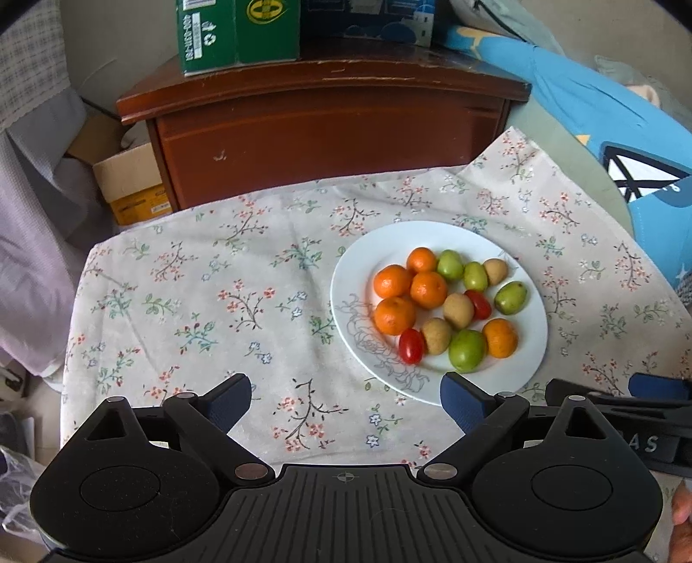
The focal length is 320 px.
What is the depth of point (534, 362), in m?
0.243
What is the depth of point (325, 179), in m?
0.382
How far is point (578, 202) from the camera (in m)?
0.301
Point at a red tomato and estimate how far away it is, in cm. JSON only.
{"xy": [411, 344], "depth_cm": 23.8}
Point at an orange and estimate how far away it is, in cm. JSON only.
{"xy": [428, 286], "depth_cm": 26.7}
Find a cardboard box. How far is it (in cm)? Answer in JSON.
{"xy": [219, 33], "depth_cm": 20.3}
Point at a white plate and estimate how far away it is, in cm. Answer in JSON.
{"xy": [388, 245], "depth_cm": 32.4}
